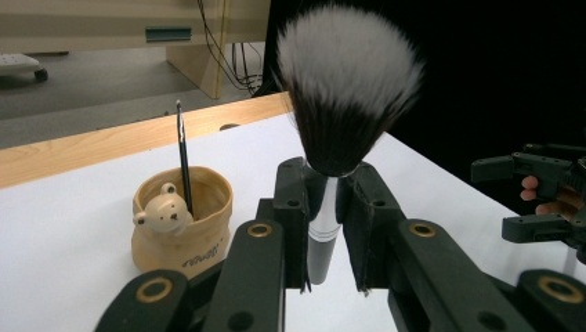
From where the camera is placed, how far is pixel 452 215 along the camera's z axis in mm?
433

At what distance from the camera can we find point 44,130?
4.139 ft

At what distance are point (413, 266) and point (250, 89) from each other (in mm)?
1987

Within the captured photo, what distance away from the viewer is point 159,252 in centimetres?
23.2

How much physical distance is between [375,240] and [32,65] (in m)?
1.910

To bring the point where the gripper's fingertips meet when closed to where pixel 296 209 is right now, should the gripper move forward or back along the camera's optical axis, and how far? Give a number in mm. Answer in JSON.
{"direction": "back", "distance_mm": 37}

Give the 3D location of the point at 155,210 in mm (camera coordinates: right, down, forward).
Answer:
(-93, 30, 201)

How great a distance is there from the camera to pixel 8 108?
130.9 cm

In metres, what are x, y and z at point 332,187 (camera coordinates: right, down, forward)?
(0.011, 0.006, 0.087)

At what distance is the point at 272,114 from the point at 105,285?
40.5cm

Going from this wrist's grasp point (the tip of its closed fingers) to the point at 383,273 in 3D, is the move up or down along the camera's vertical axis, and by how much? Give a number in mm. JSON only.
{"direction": "down", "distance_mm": 21}

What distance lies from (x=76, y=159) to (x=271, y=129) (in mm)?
274

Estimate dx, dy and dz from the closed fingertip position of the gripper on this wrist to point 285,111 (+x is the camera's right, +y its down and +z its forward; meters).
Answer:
(-0.026, -0.118, 0.490)

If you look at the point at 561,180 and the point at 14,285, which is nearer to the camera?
the point at 14,285

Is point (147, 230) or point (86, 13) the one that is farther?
point (86, 13)

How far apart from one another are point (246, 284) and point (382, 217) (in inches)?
1.55

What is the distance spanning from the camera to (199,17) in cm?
144.3

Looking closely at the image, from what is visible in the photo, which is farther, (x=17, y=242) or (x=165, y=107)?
(x=165, y=107)

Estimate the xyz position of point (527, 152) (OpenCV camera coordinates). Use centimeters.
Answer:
(25.8, -1.5, 32.8)

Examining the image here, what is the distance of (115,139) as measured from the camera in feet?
1.388

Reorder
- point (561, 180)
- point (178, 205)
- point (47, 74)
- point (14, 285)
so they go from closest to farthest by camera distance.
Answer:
point (178, 205), point (14, 285), point (561, 180), point (47, 74)

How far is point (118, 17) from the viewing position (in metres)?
1.208

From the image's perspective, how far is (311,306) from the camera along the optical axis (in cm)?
27.8

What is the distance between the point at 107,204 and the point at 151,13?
1268 millimetres

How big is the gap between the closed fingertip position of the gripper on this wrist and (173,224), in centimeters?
13.4

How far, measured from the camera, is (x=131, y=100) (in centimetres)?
158.2

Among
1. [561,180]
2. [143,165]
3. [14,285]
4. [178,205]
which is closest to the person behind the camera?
[178,205]
